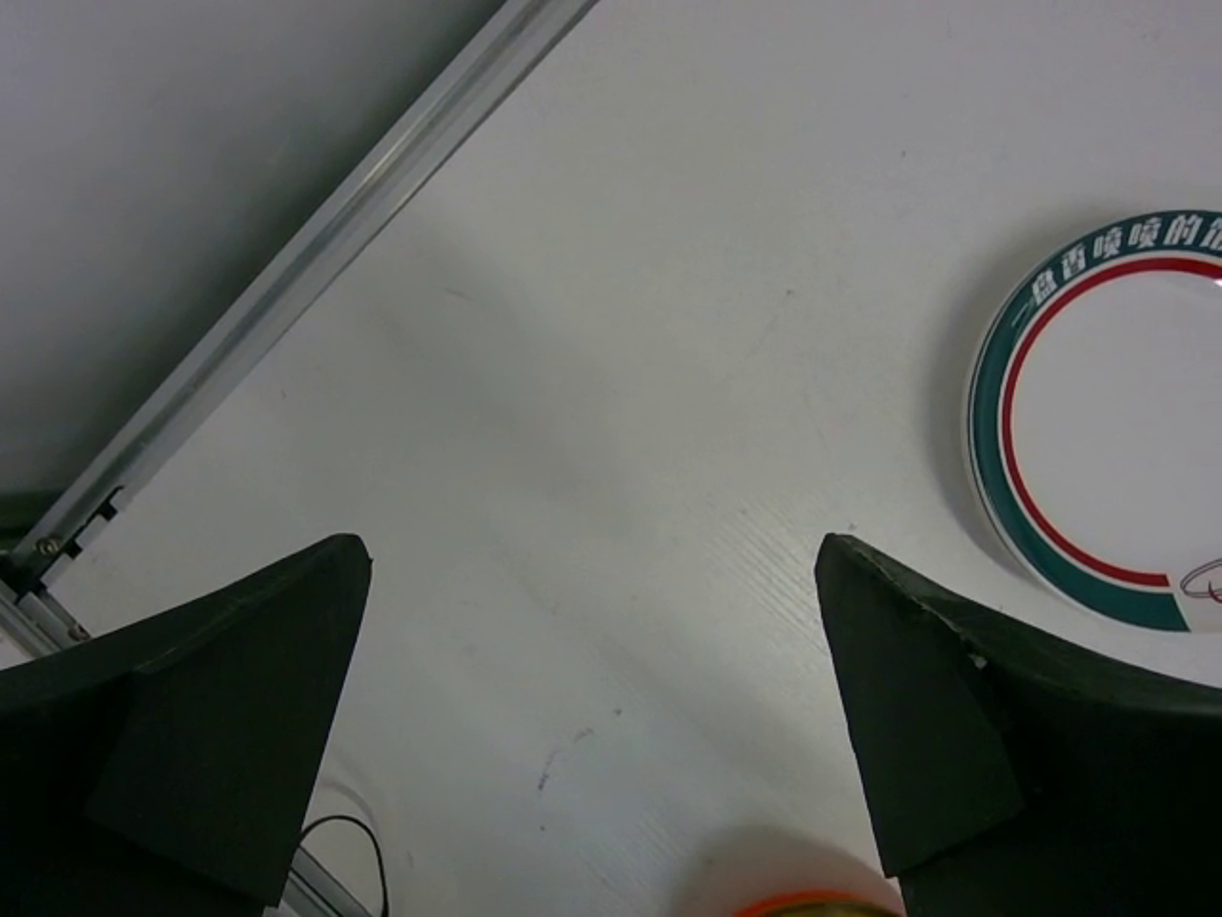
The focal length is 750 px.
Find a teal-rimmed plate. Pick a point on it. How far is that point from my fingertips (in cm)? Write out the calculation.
Where the fingertips would meet: pixel (586, 551), depth ≈ 14.9 cm
Teal-rimmed plate: pixel (1096, 377), depth ≈ 36.0 cm
Forward = object depth - fingertip depth = 36.0 - 14.9 = 21.1 cm
Right of the fingertips ≈ 24.0 cm
Down from the fingertips ≈ -6.1 cm
Total distance = sqrt(forward^2 + right^2 + down^2) = sqrt(21.1^2 + 24.0^2 + (-6.1)^2) = 32.5 cm
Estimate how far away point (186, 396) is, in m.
0.423
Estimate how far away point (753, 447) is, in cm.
38.0
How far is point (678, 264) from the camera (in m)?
0.382
